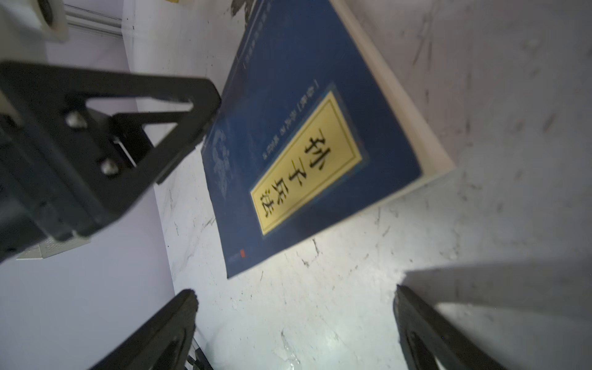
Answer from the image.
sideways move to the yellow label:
right: 1.3 cm
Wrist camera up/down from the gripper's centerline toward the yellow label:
up
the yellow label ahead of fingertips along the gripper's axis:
2.8 cm
